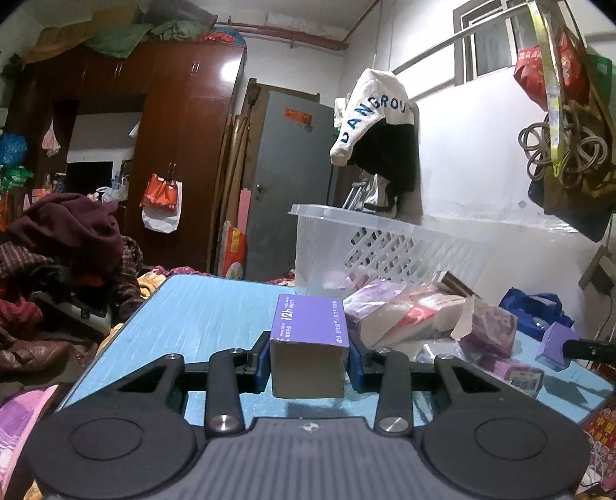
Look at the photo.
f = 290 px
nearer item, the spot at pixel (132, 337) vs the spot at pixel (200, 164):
spot at pixel (132, 337)
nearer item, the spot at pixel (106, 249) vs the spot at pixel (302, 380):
spot at pixel (302, 380)
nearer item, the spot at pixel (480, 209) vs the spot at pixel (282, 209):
spot at pixel (480, 209)
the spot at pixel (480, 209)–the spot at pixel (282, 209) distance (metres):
2.071
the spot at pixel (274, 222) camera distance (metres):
2.784
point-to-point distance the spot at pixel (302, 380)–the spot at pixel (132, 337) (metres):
0.170
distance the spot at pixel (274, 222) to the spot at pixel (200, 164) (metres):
0.944
